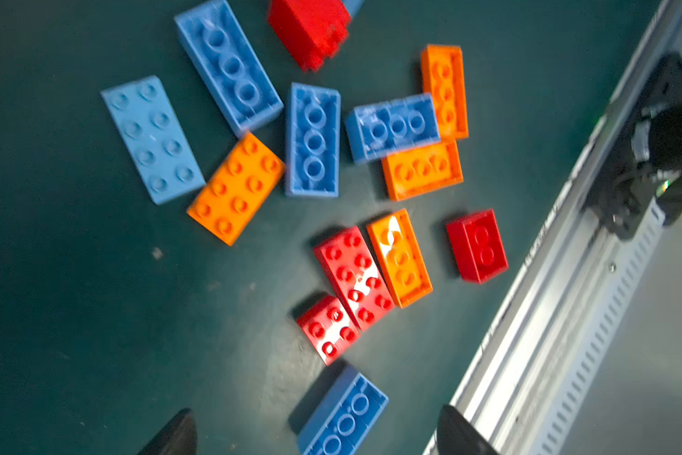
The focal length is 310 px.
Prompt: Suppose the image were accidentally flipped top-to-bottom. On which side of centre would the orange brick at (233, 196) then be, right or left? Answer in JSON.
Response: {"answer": "left"}

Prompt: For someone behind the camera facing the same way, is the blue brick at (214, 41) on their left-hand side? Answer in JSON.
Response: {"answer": "yes"}

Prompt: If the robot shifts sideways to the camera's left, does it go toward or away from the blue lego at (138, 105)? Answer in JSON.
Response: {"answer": "toward"}

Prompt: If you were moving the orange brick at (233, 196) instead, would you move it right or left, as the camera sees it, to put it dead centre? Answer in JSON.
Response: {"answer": "right"}

